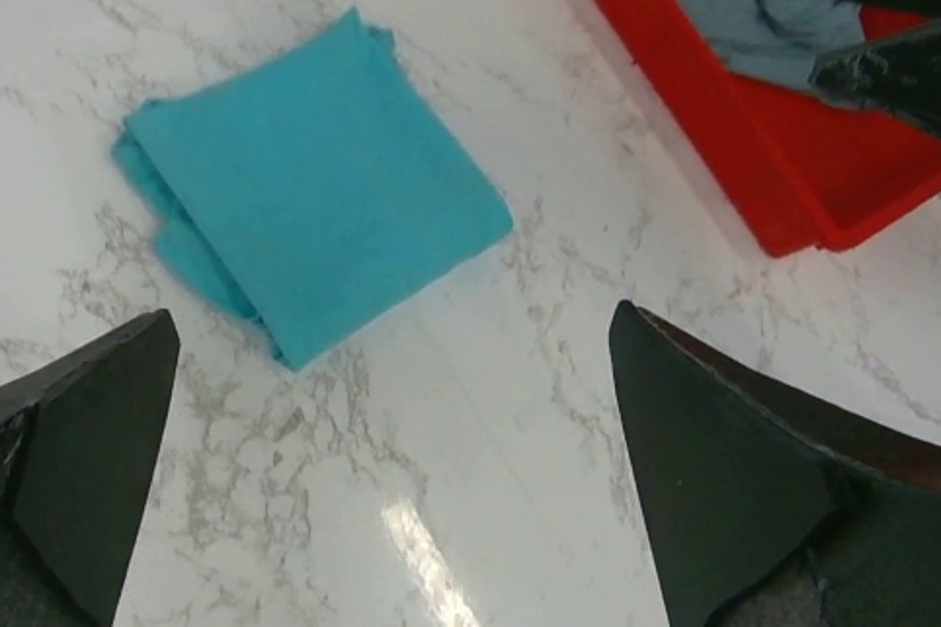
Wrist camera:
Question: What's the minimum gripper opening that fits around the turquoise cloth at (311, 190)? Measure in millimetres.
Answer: about 212 mm

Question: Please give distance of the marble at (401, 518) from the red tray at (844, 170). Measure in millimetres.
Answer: about 510 mm

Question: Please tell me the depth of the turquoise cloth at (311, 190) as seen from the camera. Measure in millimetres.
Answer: about 509 mm

